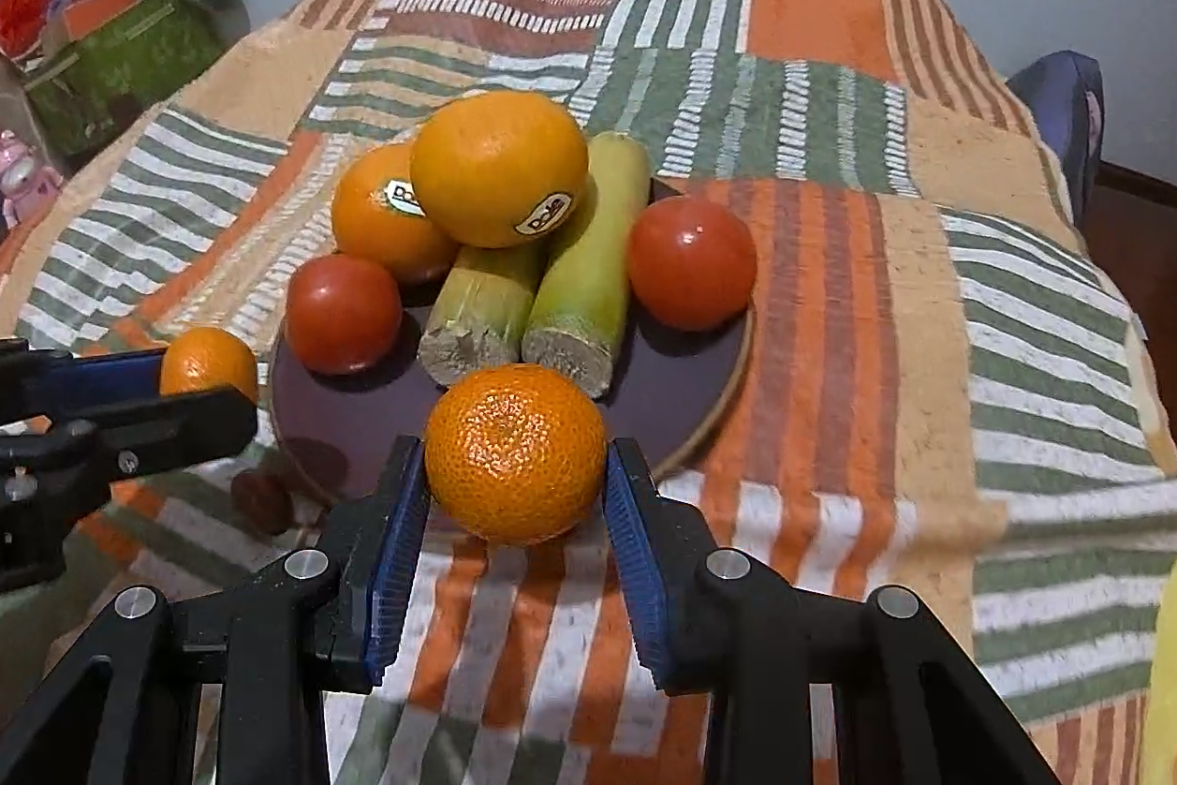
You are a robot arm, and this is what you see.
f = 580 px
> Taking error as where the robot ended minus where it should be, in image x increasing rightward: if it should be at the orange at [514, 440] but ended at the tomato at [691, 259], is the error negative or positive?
positive
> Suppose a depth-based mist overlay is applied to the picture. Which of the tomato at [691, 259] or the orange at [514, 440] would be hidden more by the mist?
the tomato
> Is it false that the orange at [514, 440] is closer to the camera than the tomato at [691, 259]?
no
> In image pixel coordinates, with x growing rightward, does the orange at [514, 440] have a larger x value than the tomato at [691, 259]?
no
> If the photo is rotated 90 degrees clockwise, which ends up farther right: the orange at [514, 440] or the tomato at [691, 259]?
the tomato
